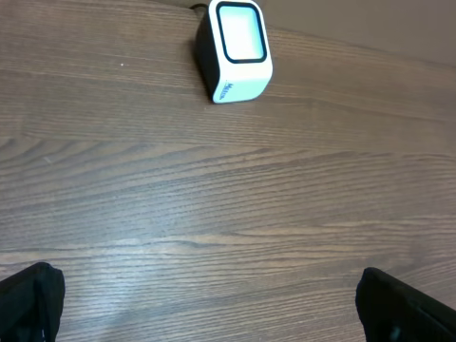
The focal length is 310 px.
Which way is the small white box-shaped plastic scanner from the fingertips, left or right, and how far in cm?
The horizontal offset in the image from the tool tip to the small white box-shaped plastic scanner is 3.3 cm right.

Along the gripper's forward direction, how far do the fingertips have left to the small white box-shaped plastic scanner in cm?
Projected onto the approach axis, the distance from the fingertips to the small white box-shaped plastic scanner comes to 37.3 cm.

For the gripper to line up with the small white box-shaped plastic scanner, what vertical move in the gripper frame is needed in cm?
Looking through the wrist camera, the vertical separation between the gripper's forward line and the small white box-shaped plastic scanner is 4.0 cm up.

